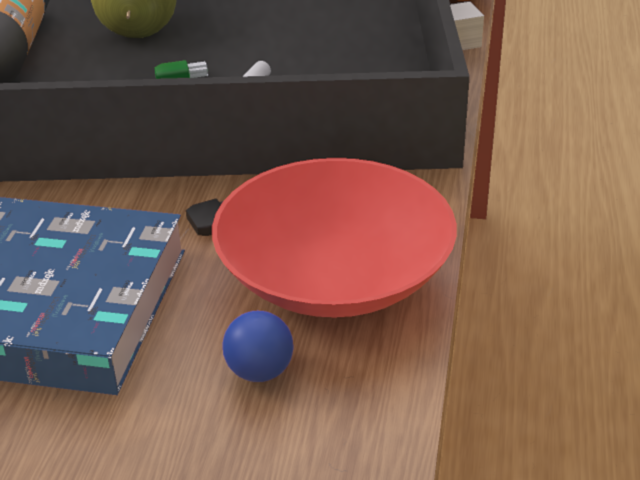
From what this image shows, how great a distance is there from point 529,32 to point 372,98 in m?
1.680

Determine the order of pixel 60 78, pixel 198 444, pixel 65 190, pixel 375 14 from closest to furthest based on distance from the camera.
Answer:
pixel 198 444
pixel 65 190
pixel 60 78
pixel 375 14

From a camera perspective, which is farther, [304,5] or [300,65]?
[304,5]

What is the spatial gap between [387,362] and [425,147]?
0.205m

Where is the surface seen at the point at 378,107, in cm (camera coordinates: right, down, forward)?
(4.1, -9.2, 75.0)

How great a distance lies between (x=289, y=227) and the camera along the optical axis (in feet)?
2.338

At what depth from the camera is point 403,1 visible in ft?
3.283

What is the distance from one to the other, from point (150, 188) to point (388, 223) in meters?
0.178

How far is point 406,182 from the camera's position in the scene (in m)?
0.706

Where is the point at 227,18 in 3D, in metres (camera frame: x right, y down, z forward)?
(-0.084, -0.201, 0.980)

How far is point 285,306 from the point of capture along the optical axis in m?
0.622

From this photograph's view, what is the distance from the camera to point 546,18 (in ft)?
7.831

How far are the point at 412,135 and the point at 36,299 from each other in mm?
289

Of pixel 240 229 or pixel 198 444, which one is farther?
pixel 240 229

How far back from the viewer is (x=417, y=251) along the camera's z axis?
26.90 inches

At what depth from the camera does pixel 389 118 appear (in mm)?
755

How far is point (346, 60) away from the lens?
911mm
